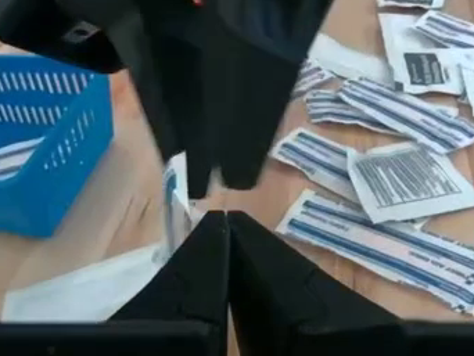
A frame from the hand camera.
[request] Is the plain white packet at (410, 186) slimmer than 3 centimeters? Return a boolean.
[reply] false
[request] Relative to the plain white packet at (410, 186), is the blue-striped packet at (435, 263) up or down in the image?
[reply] down
